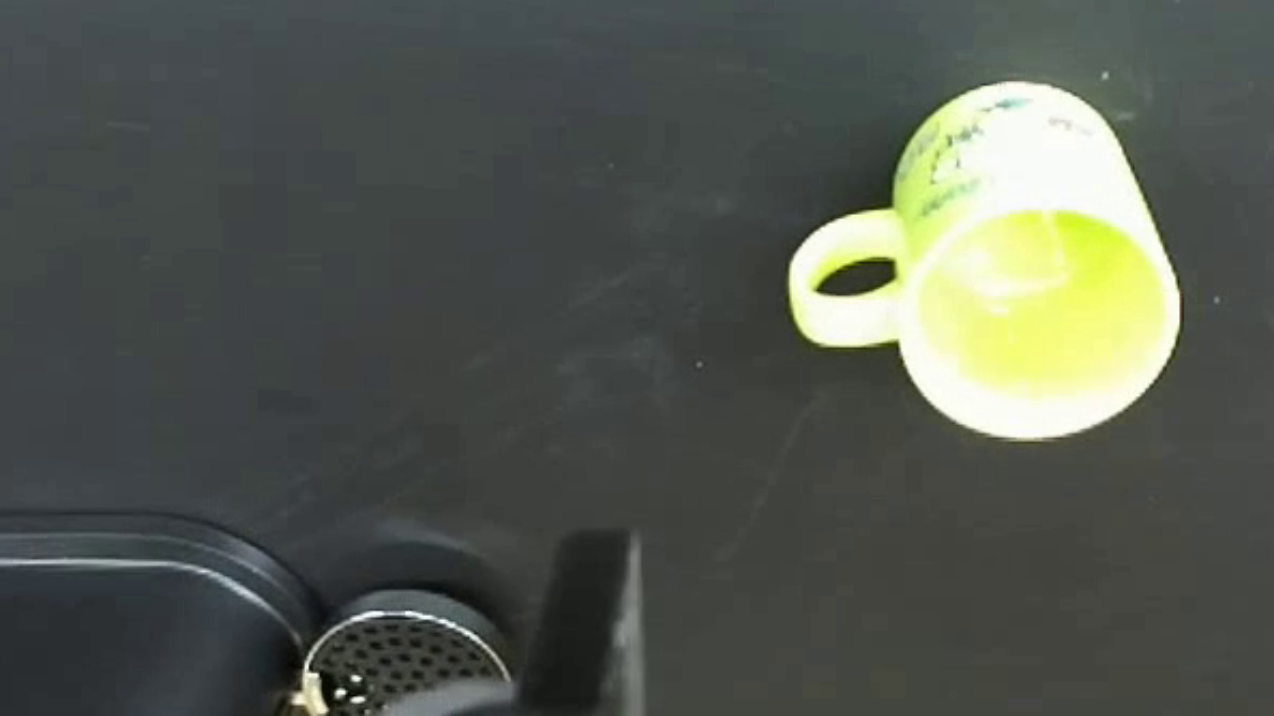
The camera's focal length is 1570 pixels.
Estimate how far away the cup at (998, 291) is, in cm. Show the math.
Actual size: about 9.9 cm
Edges: (912, 378), (1127, 163)
Size in pixels = sqrt((1127 - 912)^2 + (378 - 163)^2) = 304 px
Distance = focal length * actual size / size in pixels = 1570 * 9.9 / 304 = 51.1 cm
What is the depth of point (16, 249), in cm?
59.7
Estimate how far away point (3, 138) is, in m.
0.571
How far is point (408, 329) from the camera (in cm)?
61.1
